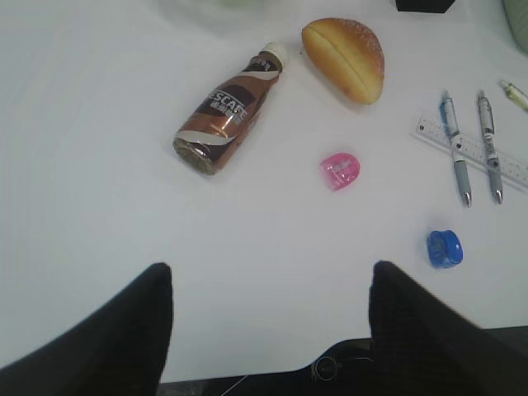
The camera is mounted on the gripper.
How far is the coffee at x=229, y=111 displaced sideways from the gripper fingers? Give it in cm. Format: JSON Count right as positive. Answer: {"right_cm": -3.9}
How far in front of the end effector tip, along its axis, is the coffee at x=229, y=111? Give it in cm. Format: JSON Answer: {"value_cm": 29.9}
